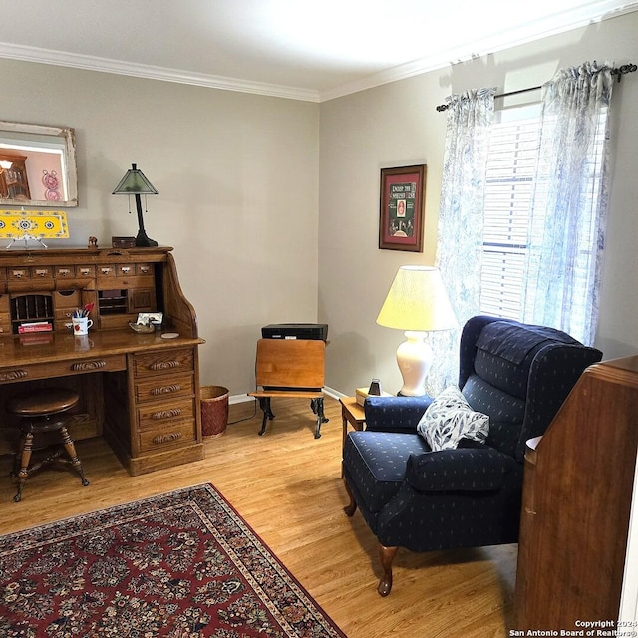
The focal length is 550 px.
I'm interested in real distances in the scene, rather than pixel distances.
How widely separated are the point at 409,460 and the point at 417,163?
82.7 inches

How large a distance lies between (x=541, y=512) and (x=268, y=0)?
2.36 metres

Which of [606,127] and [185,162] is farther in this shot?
[185,162]

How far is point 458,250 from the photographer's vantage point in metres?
3.13

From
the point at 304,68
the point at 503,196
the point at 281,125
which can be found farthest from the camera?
the point at 281,125

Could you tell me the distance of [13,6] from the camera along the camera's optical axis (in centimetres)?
258

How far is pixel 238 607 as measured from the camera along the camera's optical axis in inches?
83.7

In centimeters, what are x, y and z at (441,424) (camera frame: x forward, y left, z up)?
(249, -55, -47)

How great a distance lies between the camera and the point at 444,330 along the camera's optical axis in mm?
2967

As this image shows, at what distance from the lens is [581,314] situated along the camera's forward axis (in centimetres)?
255

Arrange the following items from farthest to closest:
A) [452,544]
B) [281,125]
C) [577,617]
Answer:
[281,125] → [452,544] → [577,617]

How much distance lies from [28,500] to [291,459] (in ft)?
4.81

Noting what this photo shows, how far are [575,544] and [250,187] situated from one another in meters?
3.38

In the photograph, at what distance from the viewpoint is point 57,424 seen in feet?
9.85

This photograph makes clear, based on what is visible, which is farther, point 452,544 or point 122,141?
point 122,141

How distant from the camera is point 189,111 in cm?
391

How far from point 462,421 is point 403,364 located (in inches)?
26.7

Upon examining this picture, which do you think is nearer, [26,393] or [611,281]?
[611,281]

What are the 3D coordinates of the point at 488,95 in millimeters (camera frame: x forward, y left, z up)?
(2934, -904, 1190)

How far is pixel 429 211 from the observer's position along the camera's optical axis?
3.49 m

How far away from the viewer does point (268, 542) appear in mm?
2568

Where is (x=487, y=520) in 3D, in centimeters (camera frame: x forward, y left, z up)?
(220, -67, -81)

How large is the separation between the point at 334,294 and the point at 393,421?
1.90 metres
